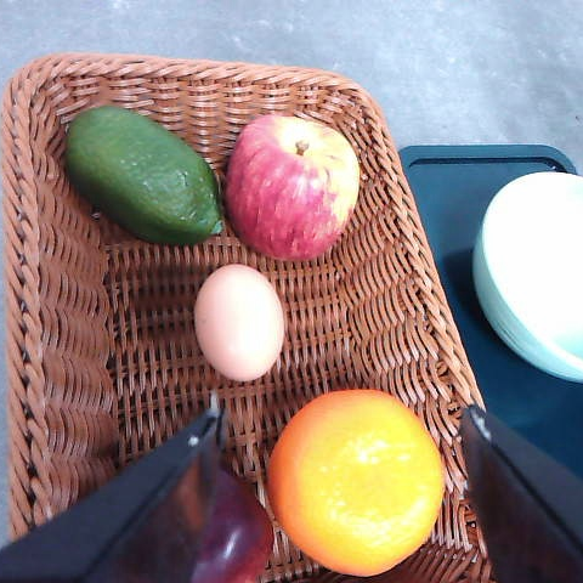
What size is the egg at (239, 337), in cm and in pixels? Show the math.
True size ≈ 5.7 cm
Opposite edges: (239, 265), (239, 380)
Size in the image = 380 - 265 = 115 px
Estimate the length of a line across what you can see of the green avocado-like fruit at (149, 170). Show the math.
True size ≈ 5.2 cm
Opposite edges: (115, 220), (175, 135)
Size in the image = sqrt((175 - 115)^2 + (220 - 135)^2) = 104 px
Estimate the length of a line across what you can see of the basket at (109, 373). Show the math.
True size ≈ 19.7 cm
Opposite edges: (7, 324), (449, 313)
Size in the image = sqrt((449 - 7)^2 + (324 - 313)^2) = 442 px
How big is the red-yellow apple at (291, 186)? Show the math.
True size ≈ 7.4 cm
Opposite edges: (277, 258), (304, 121)
Size in the image = sqrt((304 - 277)^2 + (258 - 121)^2) = 140 px
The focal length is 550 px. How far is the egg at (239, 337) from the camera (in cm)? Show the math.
Depth = focal length * true size / size in the image = 550 * 5.7 / 115 = 27.3 cm
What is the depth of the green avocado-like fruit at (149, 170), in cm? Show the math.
Depth = focal length * true size / size in the image = 550 * 5.2 / 104 = 27.5 cm
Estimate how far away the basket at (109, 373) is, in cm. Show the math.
Depth = focal length * true size / size in the image = 550 * 19.7 / 442 = 24.5 cm
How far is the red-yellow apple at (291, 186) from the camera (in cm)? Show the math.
Depth = focal length * true size / size in the image = 550 * 7.4 / 140 = 29.1 cm
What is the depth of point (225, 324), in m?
0.260
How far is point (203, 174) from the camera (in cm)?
28.3
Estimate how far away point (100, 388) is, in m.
0.257
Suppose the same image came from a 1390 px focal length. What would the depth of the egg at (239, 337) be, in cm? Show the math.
Depth = focal length * true size / size in the image = 1390 * 5.7 / 115 = 68.9 cm
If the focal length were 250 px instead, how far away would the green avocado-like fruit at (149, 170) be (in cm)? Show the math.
Depth = focal length * true size / size in the image = 250 * 5.2 / 104 = 12.5 cm
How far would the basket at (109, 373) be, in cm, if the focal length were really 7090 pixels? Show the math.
Depth = focal length * true size / size in the image = 7090 * 19.7 / 442 = 316.0 cm
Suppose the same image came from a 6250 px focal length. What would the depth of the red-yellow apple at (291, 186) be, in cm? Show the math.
Depth = focal length * true size / size in the image = 6250 * 7.4 / 140 = 330.4 cm
